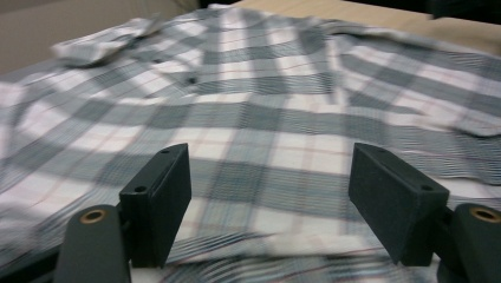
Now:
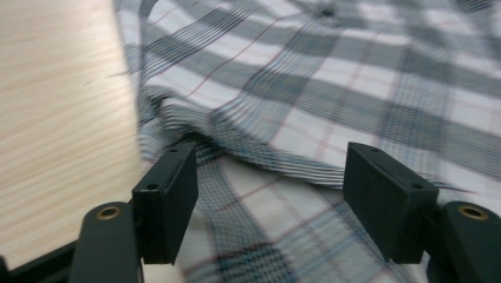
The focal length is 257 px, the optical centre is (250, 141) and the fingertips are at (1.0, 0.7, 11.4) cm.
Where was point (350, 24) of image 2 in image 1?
[208, 88]
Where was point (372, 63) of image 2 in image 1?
[215, 125]
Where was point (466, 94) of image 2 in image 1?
[287, 138]
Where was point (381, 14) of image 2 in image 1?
[237, 72]
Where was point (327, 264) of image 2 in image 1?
out of view
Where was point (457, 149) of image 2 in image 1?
[273, 193]
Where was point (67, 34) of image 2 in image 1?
out of view
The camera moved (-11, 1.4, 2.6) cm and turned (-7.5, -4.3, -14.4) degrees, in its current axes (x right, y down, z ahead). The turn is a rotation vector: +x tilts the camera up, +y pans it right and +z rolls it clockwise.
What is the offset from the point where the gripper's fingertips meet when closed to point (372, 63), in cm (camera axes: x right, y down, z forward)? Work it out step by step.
Same point in image 1: (215, 125)
Lens distortion: small
Corrected for the turn = (215, 125) rotated by (7.5, 4.3, 14.4) degrees = (243, 85)
Shift in x = 243 − 372 = -129 px
Pixels from centre = 243 − 250 = -7 px
Depth = (focal length × move right − pixels from centre × move ahead) ÷ shift = (257 × (-11) − (-7) × 2.6) ÷ (-129) = (-2827 − (-18.2)) ÷ (-129) = -2808.8 ÷ (-129) = 21.8 cm
Right of the camera ≈ 10.5 cm
Down from the camera ≈ -6.8 cm
Offset = (right, down, depth) − fingertips = (10.5, -6.8, 21.8) − (1.0, 0.7, 11.4) = (9.5, -7.5, 10.4) cm
Is that point where the fingertips would close? no
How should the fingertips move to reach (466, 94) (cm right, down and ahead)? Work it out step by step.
Same point in image 1: (287, 138)
Lens distortion: small
Corrected for the turn = (287, 138) rotated by (7.5, 4.3, 14.4) degrees = (311, 116)
Shift in x = 311 − 466 = -155 px
Pixels from centre = 311 − 250 = 61 px
Depth = (focal length × move right − pixels from centre × move ahead) ÷ shift = (257 × (-11) − 61 × 2.6) ÷ (-155) = (-2827 − 158.6) ÷ (-155) = -2985.6 ÷ (-155) = 19.3 cm
Right of the camera ≈ 16.4 cm
Down from the camera ≈ -3.6 cm
Offset = (right, down, depth) − fingertips = (16.4, -3.6, 19.3) − (1.0, 0.7, 11.4) = (15.4, -4.3, 7.9) cm
Is that point where the fingertips would close? no
